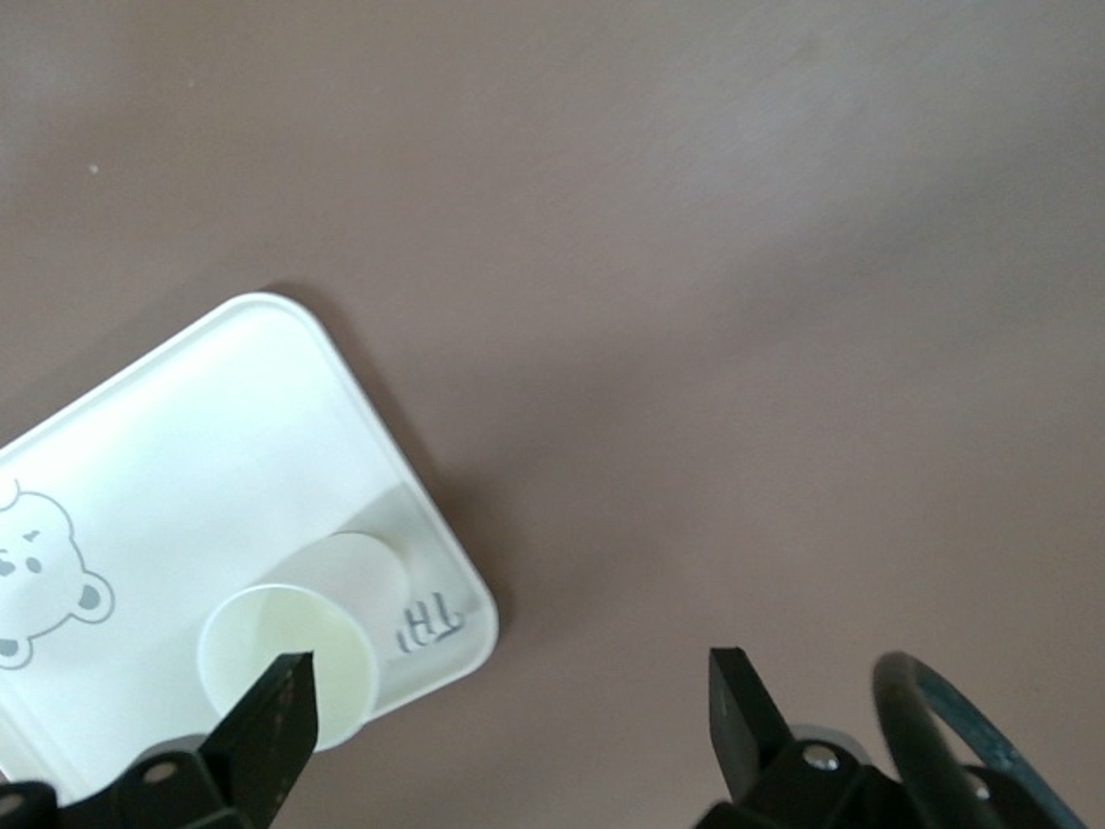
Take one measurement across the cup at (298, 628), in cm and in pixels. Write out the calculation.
Physical size ≈ 6.6 cm
Opposite edges: (220, 605), (380, 653)
Size in pixels = √((380 - 220)² + (653 - 605)²) = 167 px
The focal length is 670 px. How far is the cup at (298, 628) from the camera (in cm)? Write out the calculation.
Depth = focal length × physical size / size in pixels = 670 × 6.6 / 167 = 26.5 cm
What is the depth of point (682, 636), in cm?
34.3
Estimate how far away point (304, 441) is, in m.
0.333
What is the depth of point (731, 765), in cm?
13.0
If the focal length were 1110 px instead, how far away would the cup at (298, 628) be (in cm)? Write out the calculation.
Depth = focal length × physical size / size in pixels = 1110 × 6.6 / 167 = 43.9 cm
